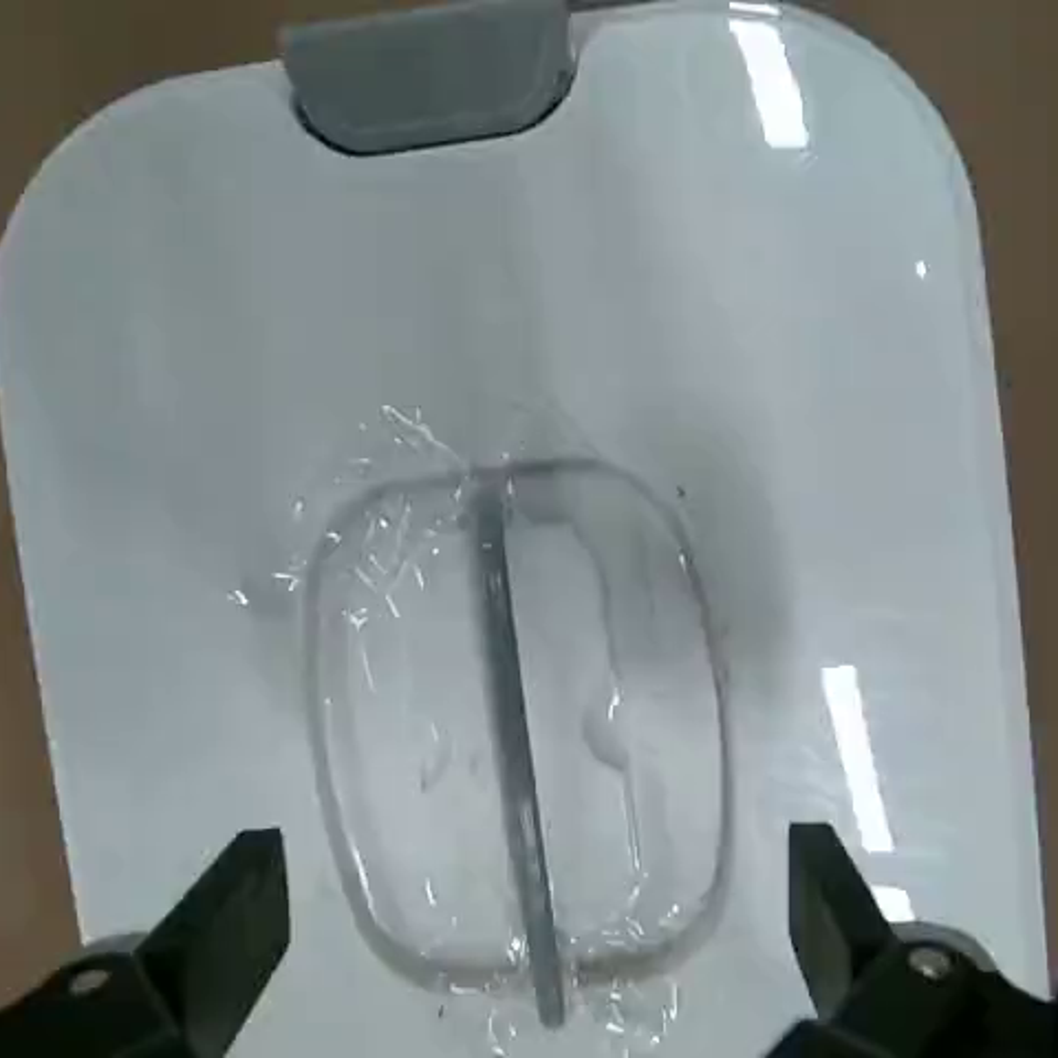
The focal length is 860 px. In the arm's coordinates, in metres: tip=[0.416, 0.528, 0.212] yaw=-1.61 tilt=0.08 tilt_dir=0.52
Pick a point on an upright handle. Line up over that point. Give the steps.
Upright handle: at (512, 750)
Going straight down, the gripper lands at: (562, 762)
Error right in the picture ≈ -0.012 m
Error up in the picture ≈ 0.003 m
Picture right, in the arm's axes = (cos(yaw), sin(yaw)) = (cos(-1.61), sin(-1.61)) = (-0.039, -0.999)
Picture up, in the arm's axes = (-sin(yaw), cos(yaw)) = (0.999, -0.039)
Move = error right · picture right + error up · picture up = -0.012 · (-0.039, -0.999) + 0.003 · (0.999, -0.039) = (0.003, 0.012) m
Target = tip + move = (0.416, 0.528) + (0.003, 0.012) = (0.419, 0.540) m
Distance to move = √(0.003² + 0.012²) = 0.012 m
Lined up already (within 0.02 m)? 0.012 < 0.02, so yes
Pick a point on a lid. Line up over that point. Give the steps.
Lid: at (170, 552)
Going straight down, the gripper lands at: (562, 762)
Error right in the picture ≈ -0.090 m
Error up in the picture ≈ 0.049 m
Picture right, in the arm's axes = (cos(yaw), sin(yaw)) = (cos(-1.61), sin(-1.61)) = (-0.039, -0.999)
Picture up, in the arm's axes = (-sin(yaw), cos(yaw)) = (0.999, -0.039)
Move = error right · picture right + error up · picture up = -0.090 · (-0.039, -0.999) + 0.049 · (0.999, -0.039) = (0.052, 0.088) m
Target = tip + move = (0.416, 0.528) + (0.052, 0.088) = (0.468, 0.616) m
Distance to move = √(0.052² + 0.088²) = 0.102 m
Lined up already (within 0.02 m)? 0.102 ≥ 0.02, so no
